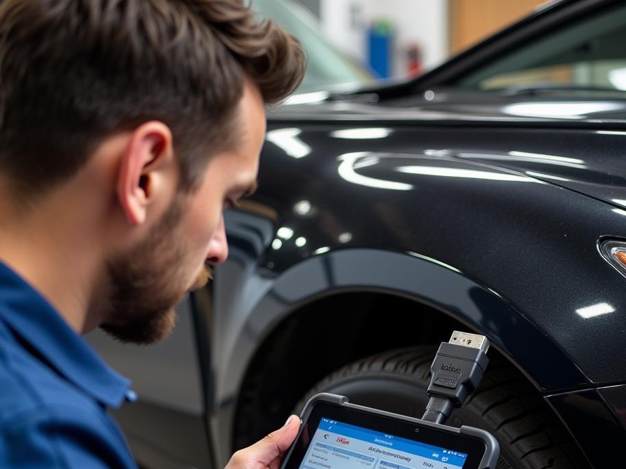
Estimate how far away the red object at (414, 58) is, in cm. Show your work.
Edges: (413, 43), (414, 77)
Real span ≈ 27.7 cm
Span in the image = √((414 - 413)² + (77 - 43)²) = 34 px
Focal length ≈ 860 px
Depth = focal length · real span / span in the image = 860 · 27.7 / 34 = 700.6 cm
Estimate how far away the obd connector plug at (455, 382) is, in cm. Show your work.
Edges: (471, 333), (437, 423)
Real span ≈ 9.9 cm
Span in the image = √((471 - 437)² + (423 - 333)²) = 96 px
Depth = focal length · real span / span in the image = 860 · 9.9 / 96 = 88.7 cm
